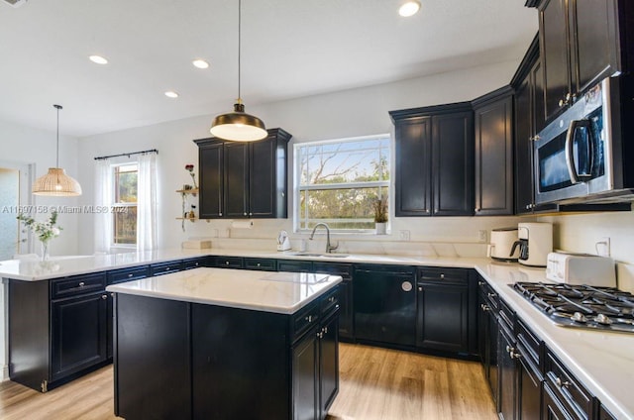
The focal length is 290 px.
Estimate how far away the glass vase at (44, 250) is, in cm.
312.1
